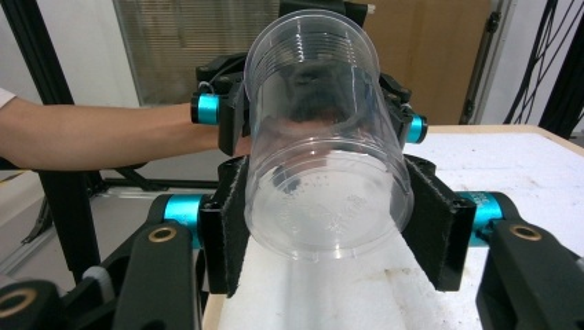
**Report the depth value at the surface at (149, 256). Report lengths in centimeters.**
6.3

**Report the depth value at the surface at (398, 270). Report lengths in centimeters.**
26.6

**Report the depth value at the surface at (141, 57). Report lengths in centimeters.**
217.3

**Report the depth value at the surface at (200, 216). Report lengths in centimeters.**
7.8

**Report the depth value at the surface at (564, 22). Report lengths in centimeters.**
116.5

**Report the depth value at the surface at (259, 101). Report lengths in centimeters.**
12.9

